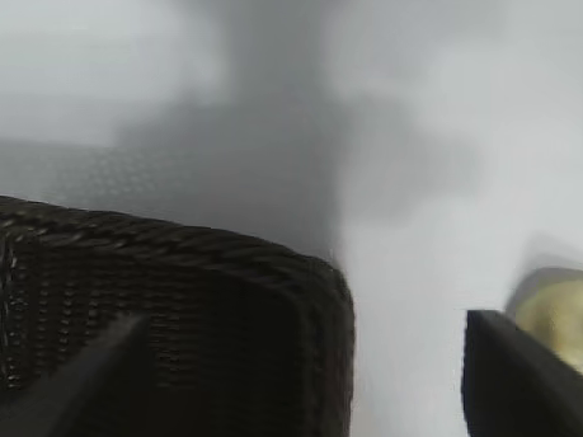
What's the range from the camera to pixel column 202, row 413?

36.2 centimeters

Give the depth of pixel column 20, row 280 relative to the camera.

41.1 centimeters

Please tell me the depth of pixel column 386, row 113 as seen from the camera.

33.4 centimeters

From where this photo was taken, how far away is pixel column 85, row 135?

41.0 centimeters

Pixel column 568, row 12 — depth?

30.2 centimeters

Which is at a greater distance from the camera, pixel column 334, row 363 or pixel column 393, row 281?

Pixel column 393, row 281

